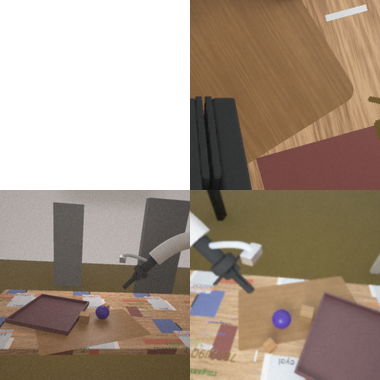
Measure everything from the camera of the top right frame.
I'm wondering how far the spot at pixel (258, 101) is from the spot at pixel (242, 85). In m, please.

~0.016 m.

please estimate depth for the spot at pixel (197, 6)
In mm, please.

~272 mm.

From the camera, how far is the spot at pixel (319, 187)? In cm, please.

~31.0 cm.

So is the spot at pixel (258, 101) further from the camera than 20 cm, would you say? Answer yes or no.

Yes.

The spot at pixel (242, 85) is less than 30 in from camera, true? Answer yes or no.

Yes.

